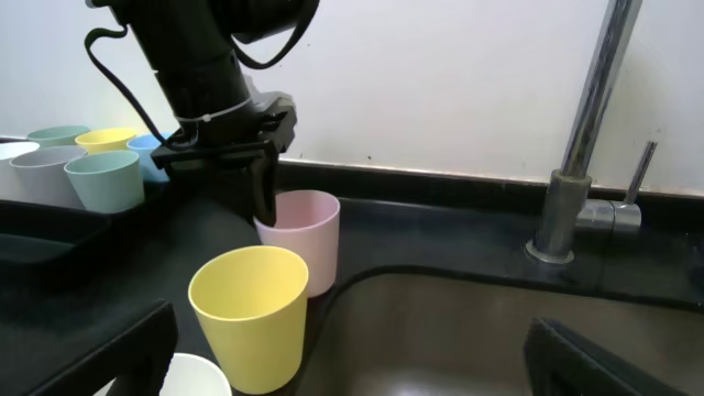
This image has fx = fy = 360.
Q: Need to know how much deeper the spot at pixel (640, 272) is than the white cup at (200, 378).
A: About 4.8 in
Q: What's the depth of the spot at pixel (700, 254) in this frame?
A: About 15.9 in
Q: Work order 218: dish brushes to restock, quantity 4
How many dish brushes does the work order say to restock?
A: It says to restock 4 dish brushes.
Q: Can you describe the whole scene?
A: A black counter runs along a white wall, with a sink and a metal faucet on the right. A black robot arm is at a pink cup near the middle, with a yellow cup and part of a white one closer to the camera. More cups in white, grey, green, yellow and blue are grouped on the left.
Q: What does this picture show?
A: A black robot arm reaches toward a pink cup beside a sink, with more pastel cups around it on a dark counter.
